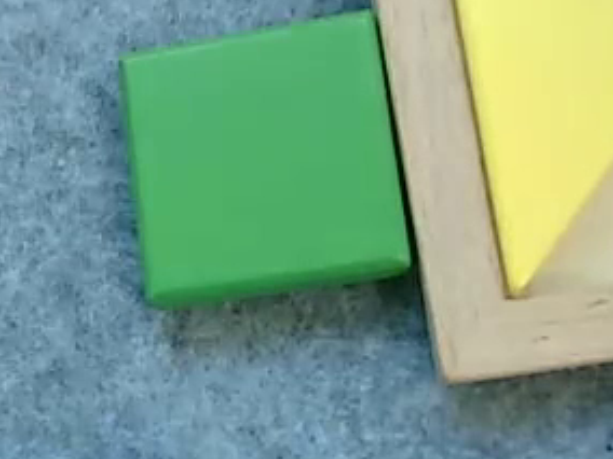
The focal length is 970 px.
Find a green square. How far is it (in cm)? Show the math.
Location: (266, 162)
Opposite edges: (129, 181), (394, 141)
Apparent size = √((394 − 129)² + (181 − 141)²) = 268 px
Physical size ≈ 3.4 cm
Depth = focal length × physical size ÷ apparent size = 970 × 3.4 ÷ 268 = 12.3 cm
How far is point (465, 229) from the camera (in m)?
0.121
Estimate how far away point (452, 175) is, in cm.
12.1
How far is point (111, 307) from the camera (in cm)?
13.4
